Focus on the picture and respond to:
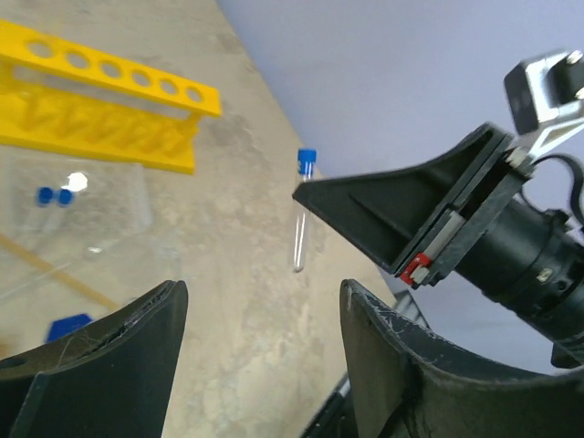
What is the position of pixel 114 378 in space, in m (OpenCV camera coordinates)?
(-0.038, 0.034, 0.083)

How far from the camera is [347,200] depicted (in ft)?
0.820

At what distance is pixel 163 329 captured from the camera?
0.380ft

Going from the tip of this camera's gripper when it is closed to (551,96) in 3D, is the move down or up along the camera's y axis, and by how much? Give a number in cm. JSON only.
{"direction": "up", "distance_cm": 9.4}

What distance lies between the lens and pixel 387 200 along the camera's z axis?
0.240 m

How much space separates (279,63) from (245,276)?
404mm

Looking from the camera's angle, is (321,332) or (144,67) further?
(321,332)

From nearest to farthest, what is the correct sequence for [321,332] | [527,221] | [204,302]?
[527,221] < [204,302] < [321,332]

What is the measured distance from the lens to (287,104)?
0.730 m

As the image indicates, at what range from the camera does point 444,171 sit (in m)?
0.225

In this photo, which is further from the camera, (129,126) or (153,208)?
(153,208)

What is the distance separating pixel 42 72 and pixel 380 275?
1.951 ft

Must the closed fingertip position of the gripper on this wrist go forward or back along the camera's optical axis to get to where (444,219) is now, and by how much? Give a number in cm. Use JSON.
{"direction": "forward", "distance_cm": 7.4}

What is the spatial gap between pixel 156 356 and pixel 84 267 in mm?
340

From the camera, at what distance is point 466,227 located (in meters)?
0.212

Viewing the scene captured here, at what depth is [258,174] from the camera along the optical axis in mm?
616

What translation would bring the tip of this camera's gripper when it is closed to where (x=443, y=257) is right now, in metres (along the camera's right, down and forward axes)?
(0.094, -0.005, 0.069)

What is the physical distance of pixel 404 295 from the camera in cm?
74.7

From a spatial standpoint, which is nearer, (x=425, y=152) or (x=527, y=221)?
(x=527, y=221)

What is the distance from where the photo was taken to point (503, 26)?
1.653 ft

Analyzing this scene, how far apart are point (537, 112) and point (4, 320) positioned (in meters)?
0.439

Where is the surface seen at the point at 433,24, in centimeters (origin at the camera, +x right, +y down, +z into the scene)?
(19.6, -27.0, 54.7)

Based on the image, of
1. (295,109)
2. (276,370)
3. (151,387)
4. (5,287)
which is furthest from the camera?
(295,109)

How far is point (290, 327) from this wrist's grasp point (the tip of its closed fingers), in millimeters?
419

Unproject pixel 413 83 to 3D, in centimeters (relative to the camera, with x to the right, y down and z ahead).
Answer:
(18.3, -20.3, 59.3)

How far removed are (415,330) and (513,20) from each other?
54.5 cm

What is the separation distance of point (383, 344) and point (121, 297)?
38.9 cm
